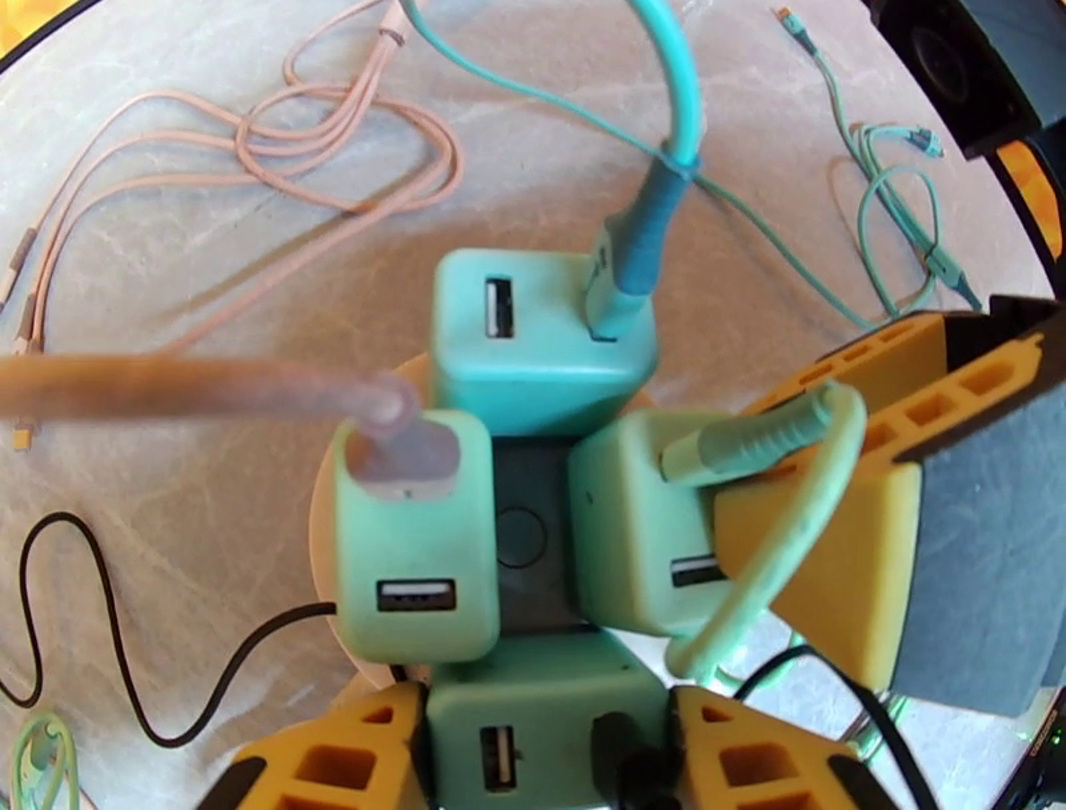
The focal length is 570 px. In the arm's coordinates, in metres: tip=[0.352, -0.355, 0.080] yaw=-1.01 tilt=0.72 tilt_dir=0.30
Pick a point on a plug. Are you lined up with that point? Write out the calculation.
Plug: pixel (520, 364)
Going straight down, the gripper lands at: (552, 702)
Offset right in the picture ~ -0.007 m
Offset up in the picture ~ 0.058 m
Picture right, in the arm's axes = (cos(yaw), sin(yaw)) = (cos(-1.01), sin(-1.01)) = (0.532, -0.847)
Picture up, in the arm's axes = (-sin(yaw), cos(yaw)) = (0.847, 0.532)
Move = offset right * picture right + offset up * picture up = -0.007 * (0.532, -0.847) + 0.058 * (0.847, 0.532) = (0.045, 0.037) m
Target = tip + move = (0.352, -0.355) + (0.045, 0.037) = (0.397, -0.318) m
Distance to move = sqrt(0.045**2 + 0.037**2) = 0.058 m
Lined up (within 0.02 m)? 0.058 >= 0.02, so no
